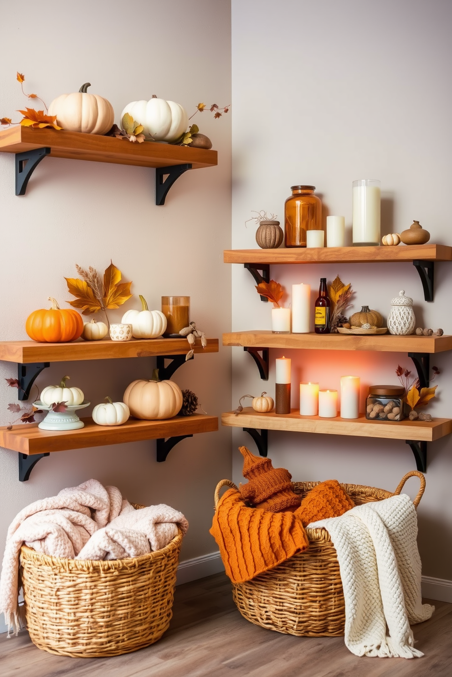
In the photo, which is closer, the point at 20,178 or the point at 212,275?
the point at 20,178

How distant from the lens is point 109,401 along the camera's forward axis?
237cm

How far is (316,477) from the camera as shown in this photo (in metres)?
2.86

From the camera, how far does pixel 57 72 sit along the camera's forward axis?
2.38 meters

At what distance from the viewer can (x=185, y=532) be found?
2346mm

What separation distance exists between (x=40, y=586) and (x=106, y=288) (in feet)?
3.43

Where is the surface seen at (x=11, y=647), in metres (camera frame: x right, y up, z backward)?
(-0.67, -0.97, -2.17)

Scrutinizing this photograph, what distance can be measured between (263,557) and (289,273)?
1204 mm

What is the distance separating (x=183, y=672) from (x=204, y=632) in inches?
11.4

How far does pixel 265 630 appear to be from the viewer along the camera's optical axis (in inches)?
91.6

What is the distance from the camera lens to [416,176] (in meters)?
2.56

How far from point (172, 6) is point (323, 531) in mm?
2075

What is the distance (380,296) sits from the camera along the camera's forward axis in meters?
2.66

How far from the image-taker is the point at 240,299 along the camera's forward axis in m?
3.02

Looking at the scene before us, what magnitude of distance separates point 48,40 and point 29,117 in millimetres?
437

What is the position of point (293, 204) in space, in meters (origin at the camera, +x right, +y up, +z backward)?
(0.26, 0.52, -2.70)

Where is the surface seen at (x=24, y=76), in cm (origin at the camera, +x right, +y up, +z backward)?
(-66, 86, -228)

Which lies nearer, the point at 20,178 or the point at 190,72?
the point at 20,178

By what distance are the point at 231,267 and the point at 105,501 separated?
1186mm

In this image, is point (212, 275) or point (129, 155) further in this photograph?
point (212, 275)

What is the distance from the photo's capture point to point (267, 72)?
290 centimetres
